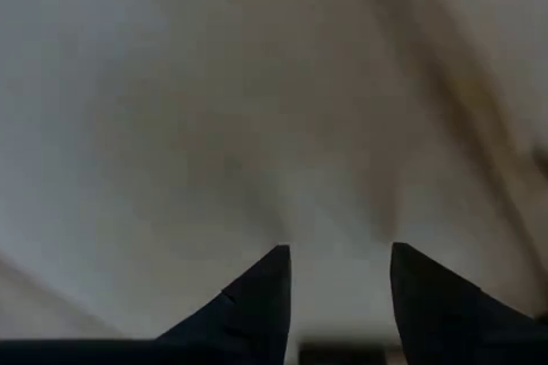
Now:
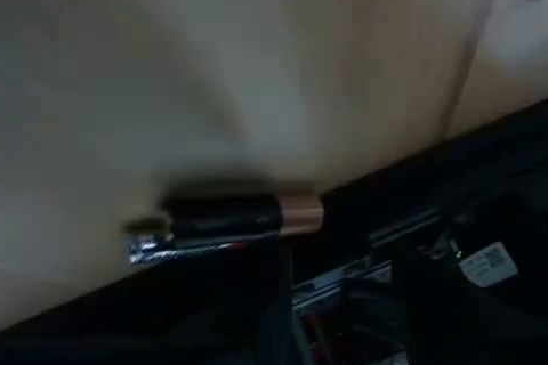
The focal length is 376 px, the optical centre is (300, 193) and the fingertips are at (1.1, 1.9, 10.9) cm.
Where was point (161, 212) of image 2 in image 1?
[300, 356]
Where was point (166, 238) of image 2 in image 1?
out of view
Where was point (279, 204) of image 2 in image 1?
[385, 360]
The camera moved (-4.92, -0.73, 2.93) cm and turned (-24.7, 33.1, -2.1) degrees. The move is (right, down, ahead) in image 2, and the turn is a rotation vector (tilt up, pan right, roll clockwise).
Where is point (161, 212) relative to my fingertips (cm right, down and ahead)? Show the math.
Same point in image 1: (300, 356)
Lens distortion: small
Corrected for the turn = (300, 356) rotated by (24.7, -33.1, 2.1) degrees = (59, 189)
Parallax in x = 59 - 161 = -102 px
Pixels from centre = 59 - 300 = -241 px
Depth = (focal length * move right - pixels from centre * move ahead) / parallax = (376 * (-4.92) - (-241) * 2.93) / (-102) = (-1849.92 - (-706.13)) / (-102) = -1143.79 / (-102) = 11.2 cm
Right of the camera = (x - centre x) * depth / focal length = (161 - 300) * 11.2 / 376 = -4.1 cm
Down from the camera = (y - centre y) * depth / focal length = (212 - 193) * 11.2 / 376 = 0.6 cm
Offset = (right, down, depth) - fingertips = (-4.1, 0.6, 11.2) - (1.1, 1.9, 10.9) = (-5.2, -1.3, 0.3) cm
If I closed now, would that point be between the fingertips? no
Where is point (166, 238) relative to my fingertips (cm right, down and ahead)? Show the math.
Same point in image 1: out of view, so can't triangulate
Depth: about 10.1 cm
Right of the camera = (x - centre x) * depth / focal length = (166 - 300) * 10.1 / 376 = -3.6 cm
Down from the camera = (y - centre y) * depth / focal length = (238 - 193) * 10.1 / 376 = 1.2 cm
Offset = (right, down, depth) - fingertips = (-3.6, 1.2, 10.1) - (1.1, 1.9, 10.9) = (-4.7, -0.7, -0.8) cm
If I closed now, would that point be between the fingertips? maybe
